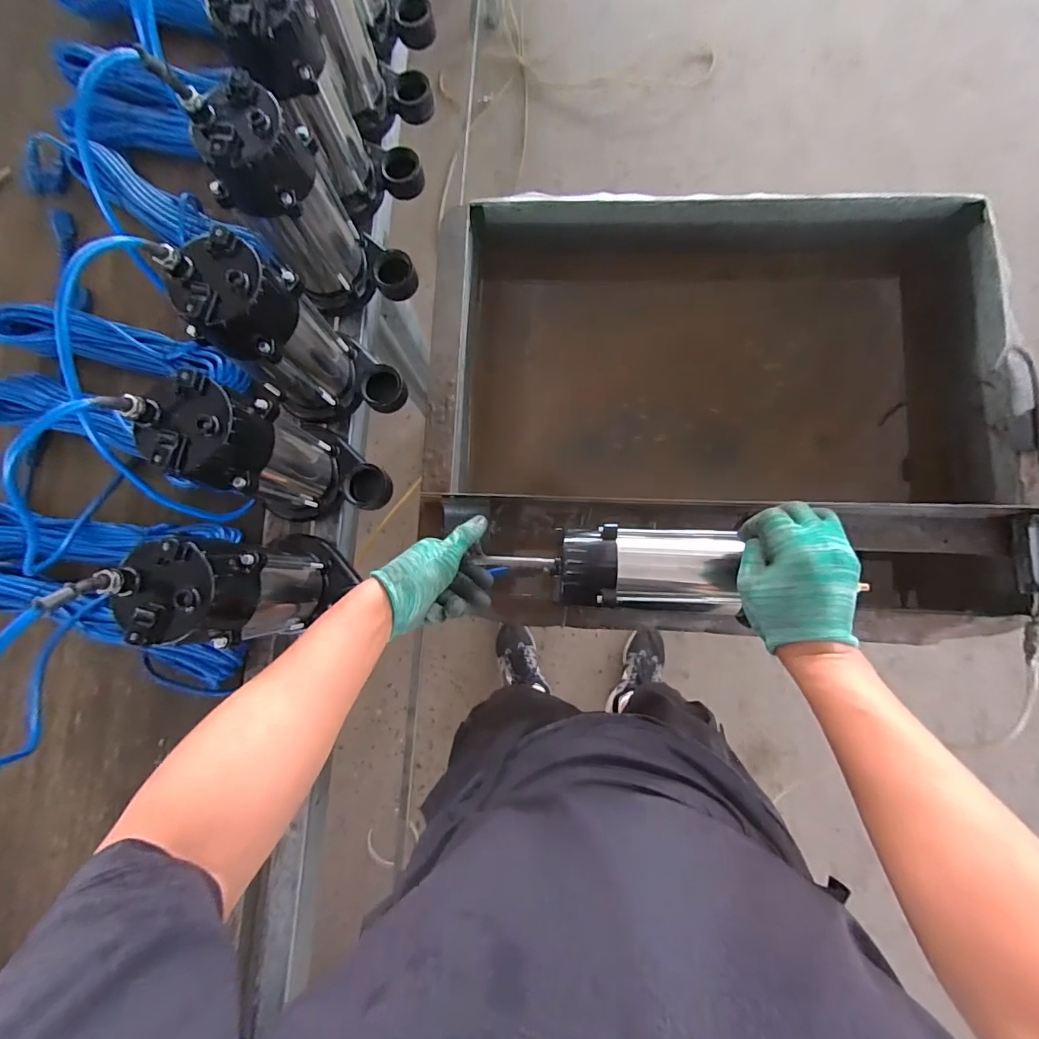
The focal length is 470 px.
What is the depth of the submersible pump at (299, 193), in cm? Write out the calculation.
Endpoints: (191, 90), (366, 299)
Physical span ~ 31.0 cm
Span in pixels = sqrt((366 - 191)**2 + (299 - 90)**2) = 273 px
Depth = focal length * physical span / span in pixels = 470 * 31.0 / 273 = 53.4 cm
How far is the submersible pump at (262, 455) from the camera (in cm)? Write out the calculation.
Endpoints: (100, 397), (385, 505)
Physical span ~ 32.1 cm
Span in pixels = sqrt((385 - 100)**2 + (505 - 397)**2) = 305 px
Depth = focal length * physical span / span in pixels = 470 * 32.1 / 305 = 49.5 cm
